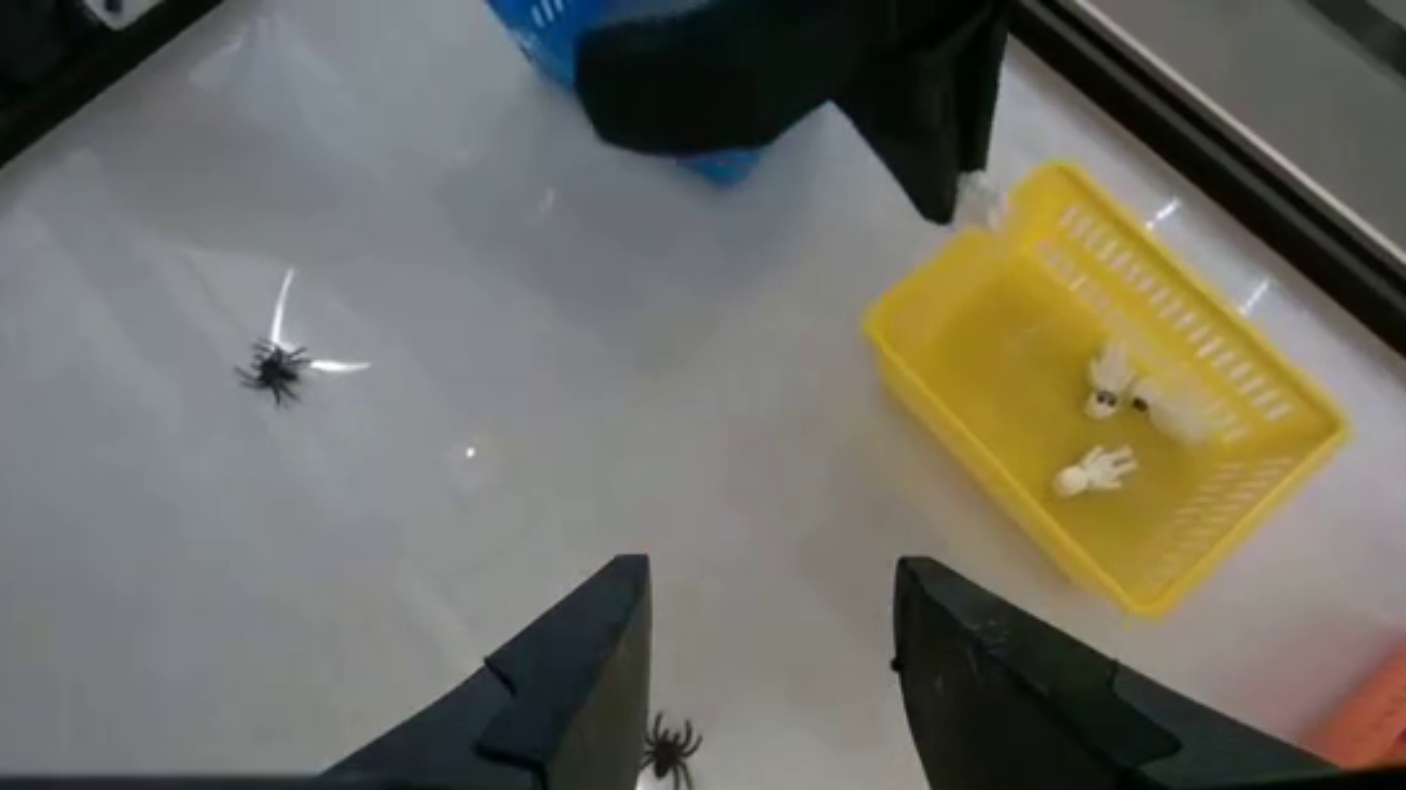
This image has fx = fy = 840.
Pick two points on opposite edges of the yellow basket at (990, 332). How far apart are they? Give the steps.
Actual span ~ 15.3 cm
Edges: (954, 241), (1247, 534)
Span in pixels = sqrt((1247 - 954)**2 + (534 - 241)**2) = 414 px
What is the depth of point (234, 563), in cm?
36.7
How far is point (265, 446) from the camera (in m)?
0.379
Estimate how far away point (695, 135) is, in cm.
17.9
